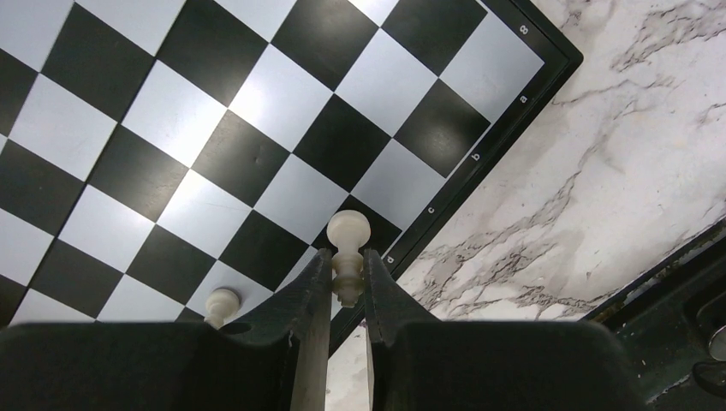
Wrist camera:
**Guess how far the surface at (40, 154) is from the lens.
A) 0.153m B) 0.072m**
A)

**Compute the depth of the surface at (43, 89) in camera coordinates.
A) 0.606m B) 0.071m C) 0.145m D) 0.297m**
C)

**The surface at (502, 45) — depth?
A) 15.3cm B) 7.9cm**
A)

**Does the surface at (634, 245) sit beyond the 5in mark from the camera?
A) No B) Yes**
B)

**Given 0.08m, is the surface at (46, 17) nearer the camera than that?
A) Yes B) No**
B)

